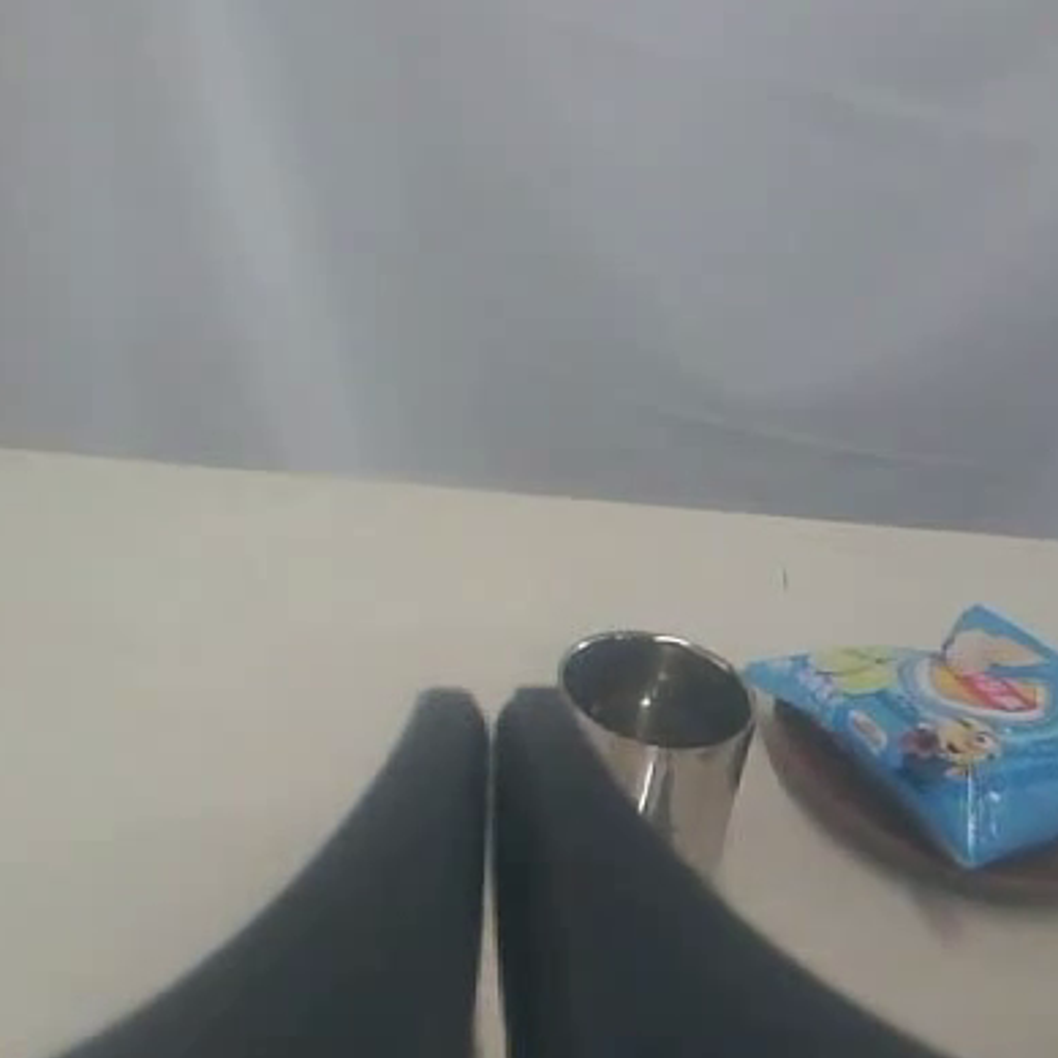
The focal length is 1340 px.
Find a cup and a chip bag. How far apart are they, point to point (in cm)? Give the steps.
Cup: at (662, 713), depth ≈ 48.3 cm
Chip bag: at (983, 732), depth ≈ 50.6 cm
Offset in the image plane ≈ 12.3 cm
Depth offset = 50.6 - 48.3 = 2.3 cm
Straight-line distance = √(offset in the image plane² + depth offset²) = √(12.3² + 2.3²) = 12.5 cm
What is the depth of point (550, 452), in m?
1.15
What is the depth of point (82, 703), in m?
0.54
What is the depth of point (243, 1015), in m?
0.06
